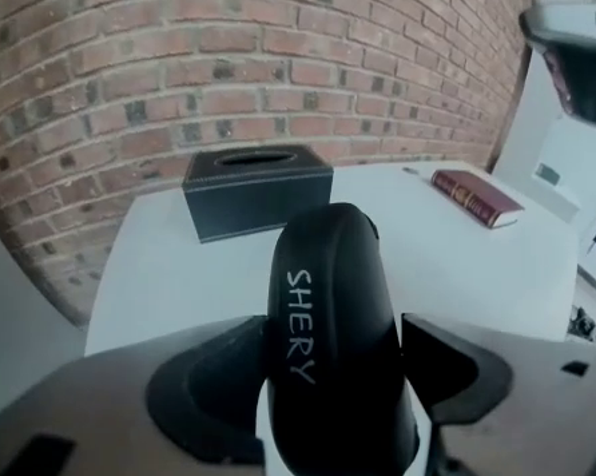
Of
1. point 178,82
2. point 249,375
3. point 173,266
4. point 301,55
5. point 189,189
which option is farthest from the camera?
point 301,55

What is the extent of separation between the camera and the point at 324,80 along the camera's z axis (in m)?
0.377

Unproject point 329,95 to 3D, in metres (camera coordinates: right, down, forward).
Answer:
(0.066, -0.339, 0.405)

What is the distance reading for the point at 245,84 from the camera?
1.102ft

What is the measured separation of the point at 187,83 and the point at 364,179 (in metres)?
0.446

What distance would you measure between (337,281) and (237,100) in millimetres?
417

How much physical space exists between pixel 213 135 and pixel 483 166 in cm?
151.8

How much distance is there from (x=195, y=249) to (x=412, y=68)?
27.66 inches

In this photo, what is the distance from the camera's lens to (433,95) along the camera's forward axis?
48.5 cm

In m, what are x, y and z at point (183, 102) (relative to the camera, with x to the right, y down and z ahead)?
(-0.229, -0.251, 0.319)

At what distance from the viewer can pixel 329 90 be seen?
396 mm

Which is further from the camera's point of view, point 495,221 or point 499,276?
point 495,221

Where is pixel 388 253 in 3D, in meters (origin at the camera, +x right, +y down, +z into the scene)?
(0.135, 0.025, 0.284)

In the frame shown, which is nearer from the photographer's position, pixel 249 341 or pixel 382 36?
pixel 249 341

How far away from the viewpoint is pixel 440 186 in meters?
0.450

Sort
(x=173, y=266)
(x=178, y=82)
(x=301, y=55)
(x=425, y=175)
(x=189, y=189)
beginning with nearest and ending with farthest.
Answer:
(x=189, y=189) → (x=173, y=266) → (x=178, y=82) → (x=301, y=55) → (x=425, y=175)

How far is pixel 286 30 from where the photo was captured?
0.921ft

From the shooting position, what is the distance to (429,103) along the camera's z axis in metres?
0.503

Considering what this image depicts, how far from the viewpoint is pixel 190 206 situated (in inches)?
9.74

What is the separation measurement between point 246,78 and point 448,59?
66.8cm

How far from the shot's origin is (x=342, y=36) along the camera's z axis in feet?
1.028

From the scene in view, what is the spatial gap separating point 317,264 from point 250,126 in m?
0.406

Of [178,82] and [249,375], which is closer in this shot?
[249,375]
